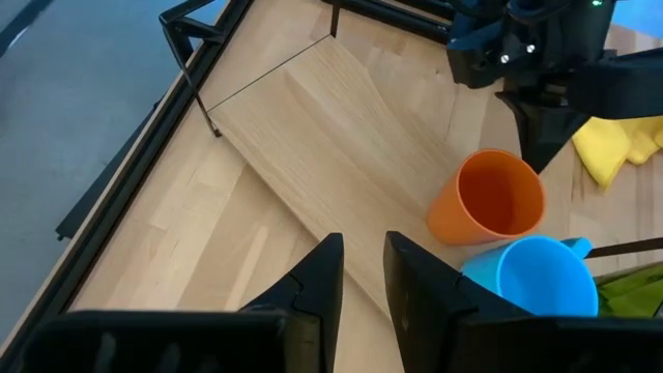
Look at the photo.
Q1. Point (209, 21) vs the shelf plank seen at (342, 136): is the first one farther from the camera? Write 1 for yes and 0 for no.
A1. 1

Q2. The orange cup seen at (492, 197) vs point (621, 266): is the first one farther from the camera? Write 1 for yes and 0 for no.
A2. 0

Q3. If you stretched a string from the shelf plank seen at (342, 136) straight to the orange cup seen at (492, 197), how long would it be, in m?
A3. about 0.178 m

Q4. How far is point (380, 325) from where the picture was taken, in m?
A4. about 0.374 m

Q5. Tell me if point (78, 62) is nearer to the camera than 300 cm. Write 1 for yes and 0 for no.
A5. 1

